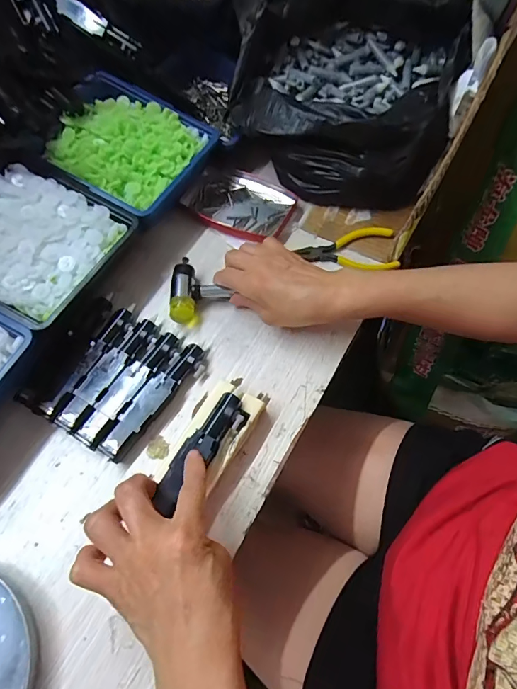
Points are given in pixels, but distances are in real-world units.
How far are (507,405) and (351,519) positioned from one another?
54.9cm

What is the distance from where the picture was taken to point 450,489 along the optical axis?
1.216 ft

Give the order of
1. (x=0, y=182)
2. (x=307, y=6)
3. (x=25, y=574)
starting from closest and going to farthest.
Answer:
(x=25, y=574), (x=0, y=182), (x=307, y=6)

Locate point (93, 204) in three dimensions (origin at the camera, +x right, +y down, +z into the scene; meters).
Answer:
(-0.162, -0.137, 0.393)

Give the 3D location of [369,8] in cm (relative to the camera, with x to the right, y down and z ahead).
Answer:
(11.6, -35.2, 42.3)

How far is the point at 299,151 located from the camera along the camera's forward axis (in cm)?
43.1

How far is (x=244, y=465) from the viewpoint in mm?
338

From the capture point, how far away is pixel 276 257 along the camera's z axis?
36.0cm

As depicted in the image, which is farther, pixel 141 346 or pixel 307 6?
pixel 307 6

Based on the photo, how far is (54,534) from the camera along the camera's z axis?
1.039 ft

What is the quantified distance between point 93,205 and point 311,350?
0.836ft

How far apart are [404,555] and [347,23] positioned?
55.2 cm

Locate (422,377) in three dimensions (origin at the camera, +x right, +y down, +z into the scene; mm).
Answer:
(347, 71, 847)

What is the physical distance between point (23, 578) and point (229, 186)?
1.425ft

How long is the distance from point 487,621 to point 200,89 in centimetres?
60.2

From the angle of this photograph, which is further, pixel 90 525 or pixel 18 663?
pixel 18 663

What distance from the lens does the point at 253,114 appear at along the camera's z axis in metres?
0.419

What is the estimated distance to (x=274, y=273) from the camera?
0.351m

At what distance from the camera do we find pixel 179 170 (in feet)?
1.383

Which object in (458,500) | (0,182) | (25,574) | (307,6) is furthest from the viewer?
(307,6)

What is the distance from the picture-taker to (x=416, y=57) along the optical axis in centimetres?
44.6

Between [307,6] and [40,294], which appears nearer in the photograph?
[40,294]

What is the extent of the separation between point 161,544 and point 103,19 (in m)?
0.532
